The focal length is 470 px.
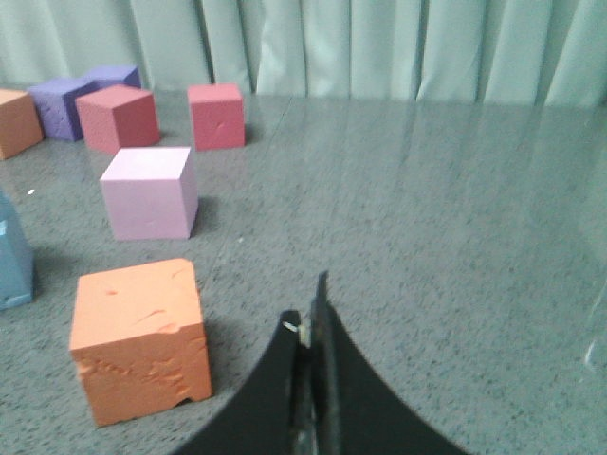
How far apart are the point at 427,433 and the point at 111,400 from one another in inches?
8.91

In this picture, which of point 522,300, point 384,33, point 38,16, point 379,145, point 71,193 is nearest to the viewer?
point 522,300

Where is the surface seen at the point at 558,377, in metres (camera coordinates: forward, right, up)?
(0.284, 0.156, -0.097)

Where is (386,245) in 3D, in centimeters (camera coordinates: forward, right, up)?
(40.0, 7.4, -2.5)

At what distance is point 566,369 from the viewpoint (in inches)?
11.42

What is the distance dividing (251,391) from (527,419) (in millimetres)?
240

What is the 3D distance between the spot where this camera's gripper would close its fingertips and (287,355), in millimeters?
28

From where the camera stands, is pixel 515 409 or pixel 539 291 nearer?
pixel 515 409

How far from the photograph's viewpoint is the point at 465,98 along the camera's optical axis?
0.721 meters

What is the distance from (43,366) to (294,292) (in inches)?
6.63

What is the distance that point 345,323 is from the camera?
32.2 centimetres

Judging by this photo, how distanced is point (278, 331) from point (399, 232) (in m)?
0.332

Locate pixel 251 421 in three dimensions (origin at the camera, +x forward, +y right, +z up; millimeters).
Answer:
(70, -7, -30)

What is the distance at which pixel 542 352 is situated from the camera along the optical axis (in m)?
0.301

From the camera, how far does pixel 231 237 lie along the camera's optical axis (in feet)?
1.345

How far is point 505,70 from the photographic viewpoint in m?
0.690

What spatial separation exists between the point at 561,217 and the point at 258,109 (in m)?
0.427

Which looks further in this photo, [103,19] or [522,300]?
[103,19]

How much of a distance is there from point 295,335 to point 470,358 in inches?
9.28

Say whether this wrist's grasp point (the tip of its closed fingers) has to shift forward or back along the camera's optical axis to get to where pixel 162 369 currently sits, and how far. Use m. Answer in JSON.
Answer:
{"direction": "forward", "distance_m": 0.132}

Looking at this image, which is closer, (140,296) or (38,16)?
(140,296)

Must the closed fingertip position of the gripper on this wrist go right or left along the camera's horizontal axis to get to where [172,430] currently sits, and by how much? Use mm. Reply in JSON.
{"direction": "left", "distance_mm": 72}

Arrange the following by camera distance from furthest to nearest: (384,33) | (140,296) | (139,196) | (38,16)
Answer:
(38,16)
(384,33)
(139,196)
(140,296)

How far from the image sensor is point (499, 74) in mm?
694

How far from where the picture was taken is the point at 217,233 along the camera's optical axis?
0.416 m

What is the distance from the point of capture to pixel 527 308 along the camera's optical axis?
33.6 cm

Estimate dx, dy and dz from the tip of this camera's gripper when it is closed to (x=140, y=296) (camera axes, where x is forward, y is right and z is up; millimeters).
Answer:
(140, -90, -12)
